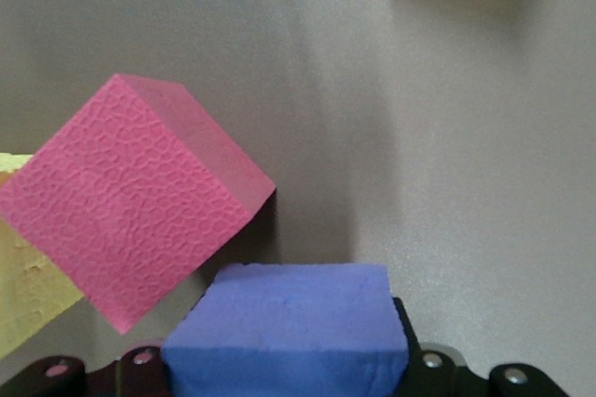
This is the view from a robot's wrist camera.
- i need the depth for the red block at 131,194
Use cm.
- 13.5 centimetres
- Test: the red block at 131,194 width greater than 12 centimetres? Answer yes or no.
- No
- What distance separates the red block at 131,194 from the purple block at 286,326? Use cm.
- 6.2 centimetres
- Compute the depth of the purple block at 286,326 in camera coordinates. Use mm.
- 115 millimetres
